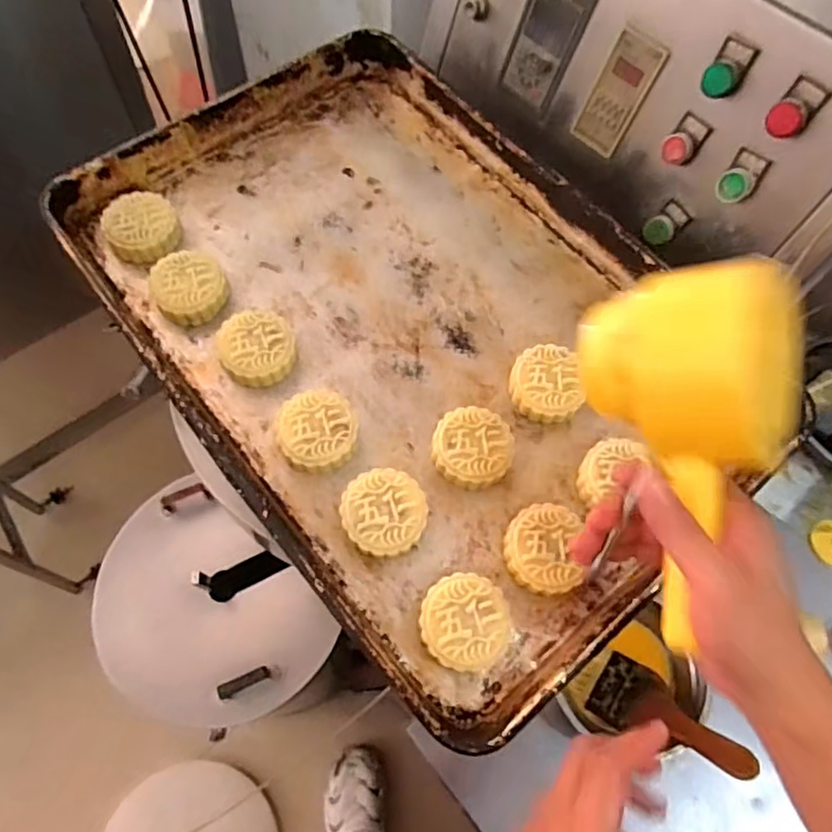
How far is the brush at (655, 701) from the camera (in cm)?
60.3
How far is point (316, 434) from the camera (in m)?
0.492
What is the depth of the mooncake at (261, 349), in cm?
53.4
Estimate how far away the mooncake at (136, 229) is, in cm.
57.8
